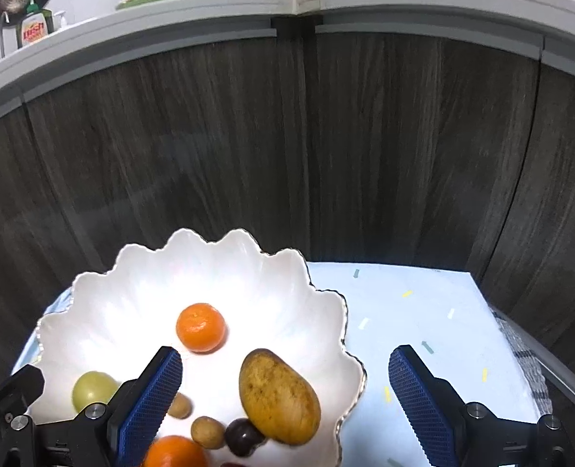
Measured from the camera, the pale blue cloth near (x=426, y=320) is 26.6 centimetres away.
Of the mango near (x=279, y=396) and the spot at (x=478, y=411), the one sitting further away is the mango near (x=279, y=396).
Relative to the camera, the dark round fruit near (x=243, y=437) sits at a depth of 16.7 centimetres.
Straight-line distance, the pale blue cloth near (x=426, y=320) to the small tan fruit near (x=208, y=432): 22.4 centimetres.
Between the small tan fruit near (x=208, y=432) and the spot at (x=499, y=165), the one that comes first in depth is the small tan fruit near (x=208, y=432).
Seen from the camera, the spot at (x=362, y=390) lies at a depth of 15.5 centimetres.
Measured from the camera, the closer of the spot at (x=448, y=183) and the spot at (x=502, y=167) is the spot at (x=502, y=167).
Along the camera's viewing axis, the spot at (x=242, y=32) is 38.5 centimetres out.
